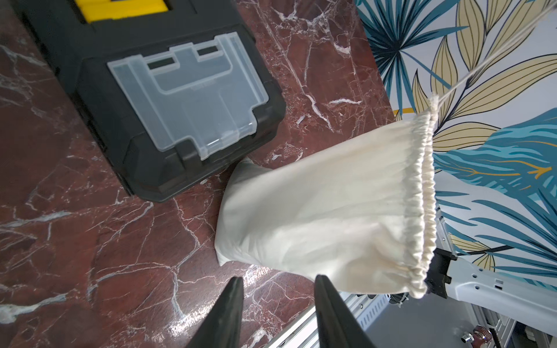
how far do my fingers have to go to hit the labelled toolbox @ 173,90, each way
Answer in centimetres. A rough figure will do. Leave out the unit. Positive means right and up and forward.
-10, 7, 14
